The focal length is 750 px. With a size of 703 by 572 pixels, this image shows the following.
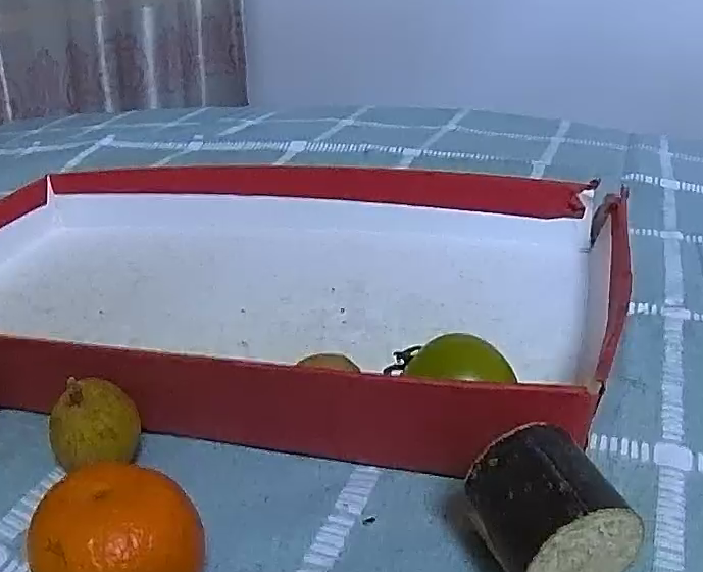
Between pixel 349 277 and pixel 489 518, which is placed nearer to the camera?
pixel 489 518

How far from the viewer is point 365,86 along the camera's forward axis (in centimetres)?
132.5

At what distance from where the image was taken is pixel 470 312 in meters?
0.306

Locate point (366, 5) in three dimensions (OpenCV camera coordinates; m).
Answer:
(0.022, -0.490, 1.268)

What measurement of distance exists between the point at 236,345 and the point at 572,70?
964 mm

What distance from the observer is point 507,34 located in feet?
3.752

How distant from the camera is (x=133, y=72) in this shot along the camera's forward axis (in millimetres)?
1343

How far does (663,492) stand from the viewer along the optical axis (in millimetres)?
203

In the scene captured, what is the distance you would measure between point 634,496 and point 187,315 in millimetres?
193

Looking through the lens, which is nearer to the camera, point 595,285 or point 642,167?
point 595,285

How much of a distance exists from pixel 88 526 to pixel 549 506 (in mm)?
104

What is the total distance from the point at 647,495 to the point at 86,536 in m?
0.152

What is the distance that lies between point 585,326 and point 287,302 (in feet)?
0.401

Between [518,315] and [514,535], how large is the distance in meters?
0.152

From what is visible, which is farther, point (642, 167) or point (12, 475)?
point (642, 167)

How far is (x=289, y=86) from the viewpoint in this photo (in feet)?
4.663

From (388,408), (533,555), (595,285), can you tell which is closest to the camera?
(533,555)

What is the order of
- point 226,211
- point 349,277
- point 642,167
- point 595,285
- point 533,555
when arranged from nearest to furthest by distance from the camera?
1. point 533,555
2. point 595,285
3. point 349,277
4. point 226,211
5. point 642,167

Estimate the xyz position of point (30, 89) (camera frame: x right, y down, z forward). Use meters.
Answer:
(-0.505, -0.331, 1.119)

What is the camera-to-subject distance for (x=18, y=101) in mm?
1103

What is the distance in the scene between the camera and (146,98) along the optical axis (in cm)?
137.8

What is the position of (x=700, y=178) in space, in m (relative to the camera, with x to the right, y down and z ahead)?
(0.246, -0.086, 0.505)

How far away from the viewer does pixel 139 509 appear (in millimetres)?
164
